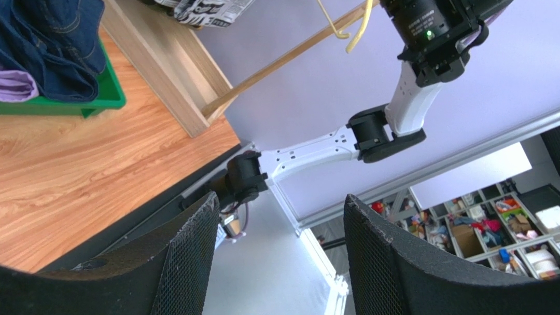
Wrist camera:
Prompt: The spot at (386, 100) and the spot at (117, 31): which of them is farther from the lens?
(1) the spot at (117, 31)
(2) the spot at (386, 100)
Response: (2) the spot at (386, 100)

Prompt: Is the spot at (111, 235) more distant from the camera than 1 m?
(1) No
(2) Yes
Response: (1) No

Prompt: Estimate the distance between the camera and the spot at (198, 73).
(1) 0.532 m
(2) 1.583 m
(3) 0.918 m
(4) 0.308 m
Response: (3) 0.918 m

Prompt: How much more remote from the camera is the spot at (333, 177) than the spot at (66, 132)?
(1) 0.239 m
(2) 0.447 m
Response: (2) 0.447 m

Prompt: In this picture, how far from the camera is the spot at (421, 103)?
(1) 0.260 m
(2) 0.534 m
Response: (2) 0.534 m

